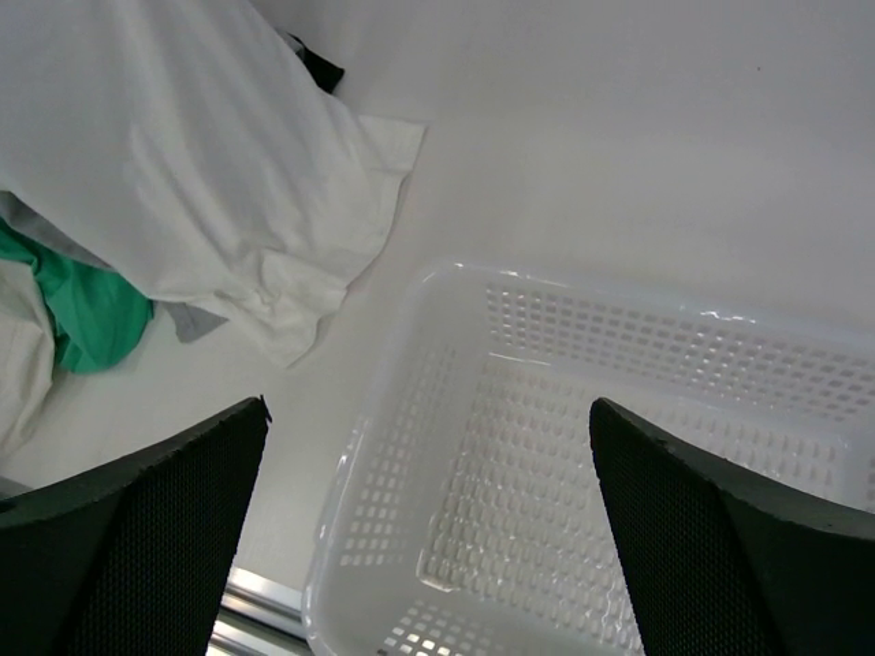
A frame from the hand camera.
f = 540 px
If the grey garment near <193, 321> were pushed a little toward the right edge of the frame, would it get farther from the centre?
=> No
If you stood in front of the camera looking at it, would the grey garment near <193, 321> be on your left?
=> No
